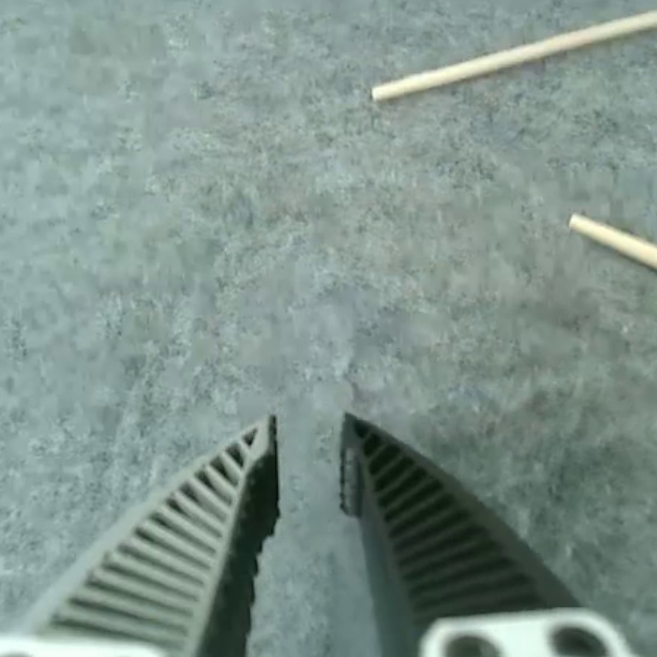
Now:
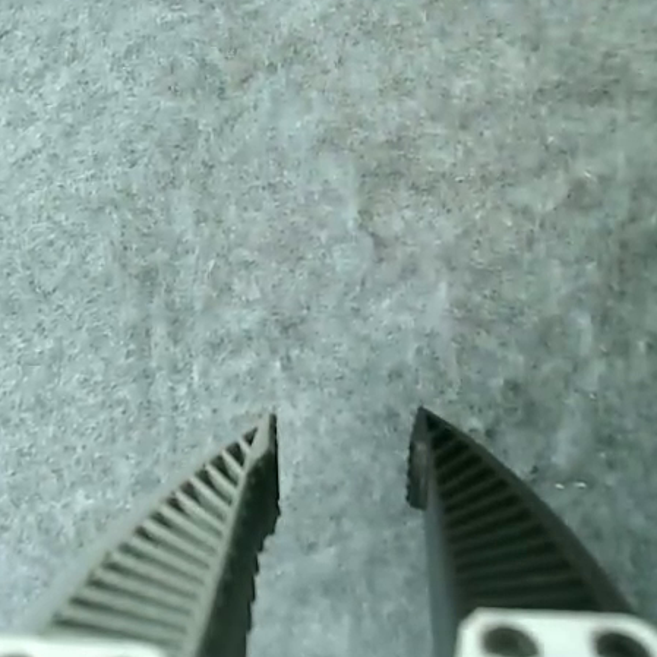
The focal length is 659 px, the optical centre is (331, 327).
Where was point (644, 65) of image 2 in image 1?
[605, 309]
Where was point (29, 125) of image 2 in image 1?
[60, 196]
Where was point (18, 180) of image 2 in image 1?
[29, 240]
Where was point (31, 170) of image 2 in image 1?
[44, 235]
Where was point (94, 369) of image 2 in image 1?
[51, 438]
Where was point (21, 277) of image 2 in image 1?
[6, 330]
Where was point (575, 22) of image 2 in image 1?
[556, 259]
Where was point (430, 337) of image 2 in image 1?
hidden
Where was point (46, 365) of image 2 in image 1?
[3, 421]
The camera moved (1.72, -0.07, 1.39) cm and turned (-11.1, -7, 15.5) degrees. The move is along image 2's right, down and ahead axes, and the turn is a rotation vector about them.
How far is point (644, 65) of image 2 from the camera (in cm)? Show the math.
Match in image 1: (605, 309)
Lens distortion: small
Corrected for the turn = (605, 309) rotated by (11.1, 7, -15.5) degrees = (682, 83)
Parallax in x = 682 − 644 = 38 px
Pixels from centre = 682 − 331 = 351 px
Depth = (focal length × move right − pixels from centre × move ahead) / parallax = (659 × 1.72 − 351 × 1.39) / 38 = (1133.48 − 487.89) / 38 = 645.59 / 38 = 17.0 cm
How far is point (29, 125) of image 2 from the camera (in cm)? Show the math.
Match in image 1: (60, 196)
Lens distortion: small
Corrected for the turn = (60, 196) rotated by (11.1, 7, -15.5) degrees = (97, 136)
Parallax in x = 97 − 29 = 68 px
Pixels from centre = 97 − 331 = -234 px
Depth = (focal length × move right − pixels from centre × move ahead) / parallax = (659 × 1.72 − (-234) × 1.39) / 68 = (1133.48 − (-325.26)) / 68 = 1458.74 / 68 = 21.5 cm
